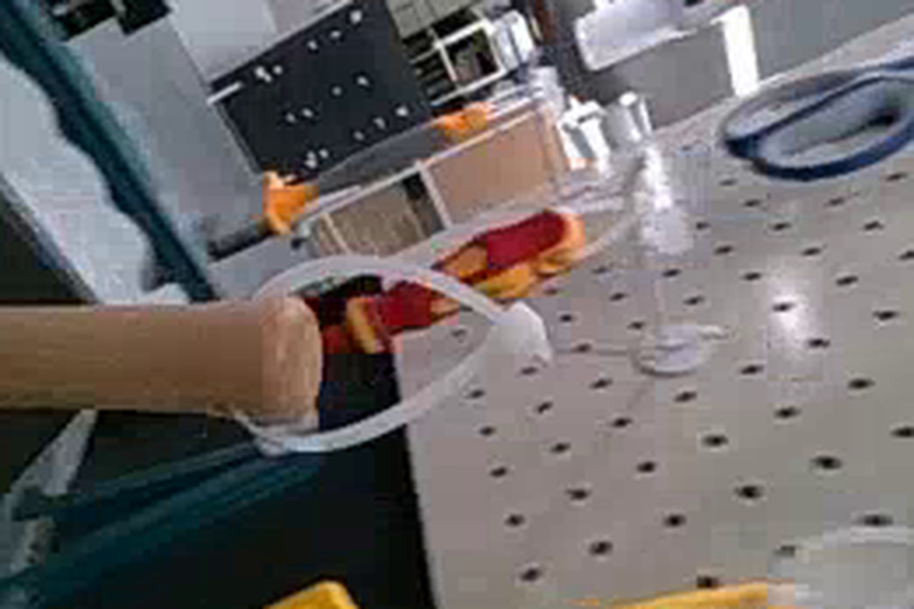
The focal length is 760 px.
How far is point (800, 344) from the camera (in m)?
0.321
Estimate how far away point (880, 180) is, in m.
0.377
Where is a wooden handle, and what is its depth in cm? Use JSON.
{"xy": [211, 358], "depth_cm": 10.7}
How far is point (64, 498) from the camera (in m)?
0.270
